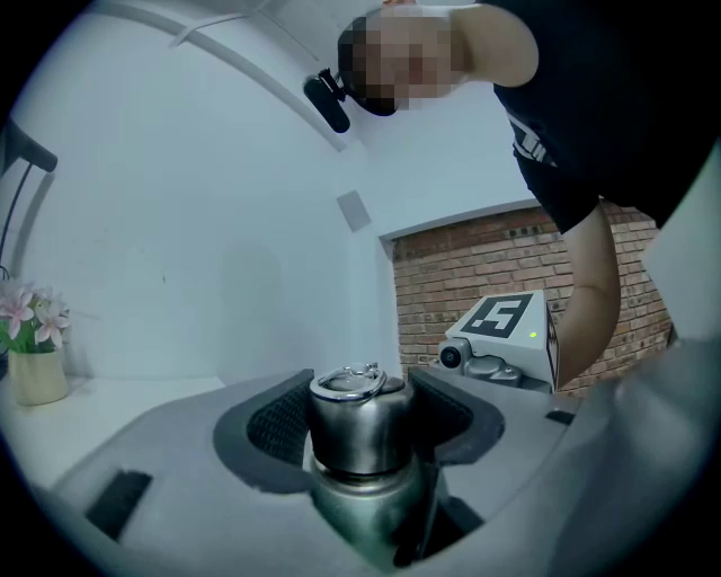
The surface at <353, 273> is how far from the camera? Answer in m.
roughly 0.989 m
What's the camera's distance to the surface at <461, 247>? Answer in m.
roughly 0.888 m
How far is the surface at <229, 266> to the surface at <389, 265>? Answer in m.
roughly 0.872 m
Please tell me the depth of the surface at <346, 220> as seen from the camera. Answer in m.
roughly 1.020 m
What distance separates the surface at <361, 335> from the camera? Answer in m.
roughly 0.907 m
